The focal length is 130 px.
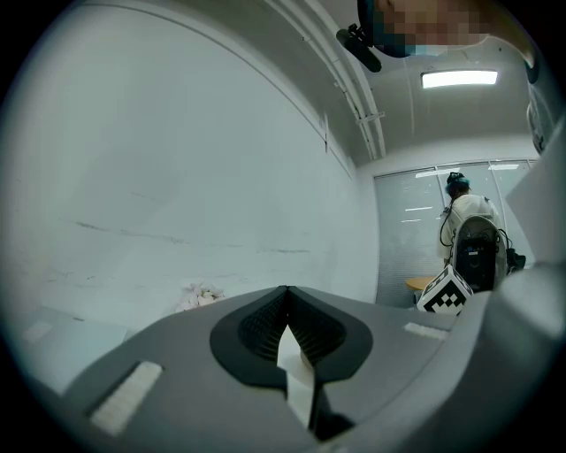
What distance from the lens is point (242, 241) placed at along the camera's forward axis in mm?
498

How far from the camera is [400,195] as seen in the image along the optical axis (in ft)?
5.425

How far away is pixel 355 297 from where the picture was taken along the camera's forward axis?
160.5cm

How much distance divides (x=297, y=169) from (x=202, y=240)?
65.8cm

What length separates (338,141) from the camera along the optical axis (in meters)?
1.619

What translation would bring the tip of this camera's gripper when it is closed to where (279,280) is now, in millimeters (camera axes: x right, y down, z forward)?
(-32, 220, 509)

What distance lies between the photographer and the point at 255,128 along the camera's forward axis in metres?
0.560

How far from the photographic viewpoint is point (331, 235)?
3.491 ft

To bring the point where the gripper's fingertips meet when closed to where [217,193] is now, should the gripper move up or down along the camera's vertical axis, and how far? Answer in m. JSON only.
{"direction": "up", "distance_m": 0.164}

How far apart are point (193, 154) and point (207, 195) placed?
15.2cm

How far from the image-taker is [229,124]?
18.11 inches

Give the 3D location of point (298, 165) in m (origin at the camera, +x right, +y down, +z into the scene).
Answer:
(0.091, -0.377, 0.797)

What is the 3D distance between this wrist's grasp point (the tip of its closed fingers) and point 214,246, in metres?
0.391

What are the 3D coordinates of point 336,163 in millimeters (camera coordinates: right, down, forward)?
(578, -678, 1342)

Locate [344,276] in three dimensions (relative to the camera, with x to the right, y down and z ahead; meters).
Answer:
(0.630, 0.542, 1.274)

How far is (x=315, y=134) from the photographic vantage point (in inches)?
40.26

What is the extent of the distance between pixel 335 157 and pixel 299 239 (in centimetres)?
113.3

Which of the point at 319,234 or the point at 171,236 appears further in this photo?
the point at 319,234

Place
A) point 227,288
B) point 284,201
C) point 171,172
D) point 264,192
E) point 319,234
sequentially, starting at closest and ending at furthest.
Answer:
point 171,172, point 227,288, point 264,192, point 284,201, point 319,234

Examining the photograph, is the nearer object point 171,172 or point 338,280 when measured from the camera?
point 171,172

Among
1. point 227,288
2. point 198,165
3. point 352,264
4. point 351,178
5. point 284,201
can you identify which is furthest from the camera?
point 351,178

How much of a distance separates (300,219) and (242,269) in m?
0.429

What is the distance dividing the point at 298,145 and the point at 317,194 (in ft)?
1.208

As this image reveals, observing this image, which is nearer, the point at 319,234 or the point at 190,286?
the point at 190,286

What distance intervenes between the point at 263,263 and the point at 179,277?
12.72 inches

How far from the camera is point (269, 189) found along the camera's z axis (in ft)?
2.007

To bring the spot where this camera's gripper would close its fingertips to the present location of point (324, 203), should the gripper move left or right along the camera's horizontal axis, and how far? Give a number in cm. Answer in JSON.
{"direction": "right", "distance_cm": 30.6}
